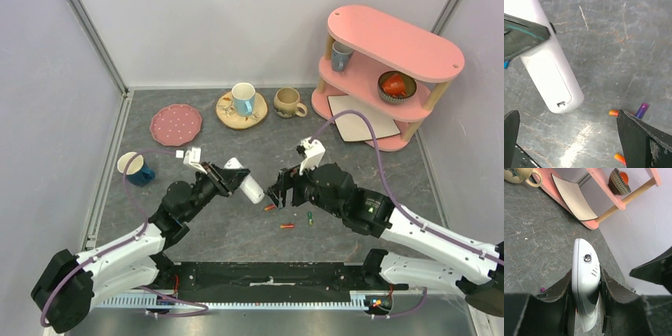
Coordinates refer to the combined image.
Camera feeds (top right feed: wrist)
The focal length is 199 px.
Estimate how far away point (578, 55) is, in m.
0.42
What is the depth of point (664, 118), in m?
0.33
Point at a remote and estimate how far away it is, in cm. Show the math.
Pixel: (543, 65)
Edge pixels: (520, 59), (557, 39)
Size in the image = sqrt((557 - 520)^2 + (59 - 39)^2) = 42 px
Physical size: about 4.4 cm
Depth = focal length * physical size / size in the image = 199 * 4.4 / 42 = 20.8 cm
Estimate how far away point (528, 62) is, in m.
0.21
